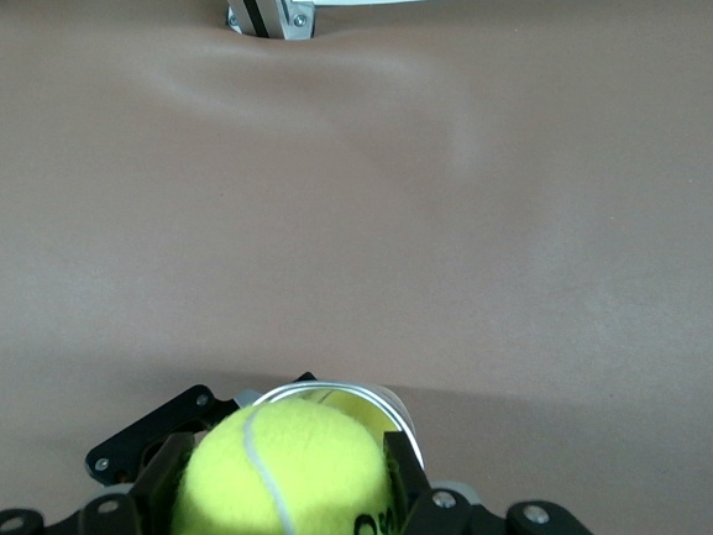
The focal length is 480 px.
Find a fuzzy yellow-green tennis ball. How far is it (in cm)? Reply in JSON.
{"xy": [286, 491], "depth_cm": 11.3}
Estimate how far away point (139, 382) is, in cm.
39.1
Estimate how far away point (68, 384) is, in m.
0.40
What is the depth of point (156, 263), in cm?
40.4
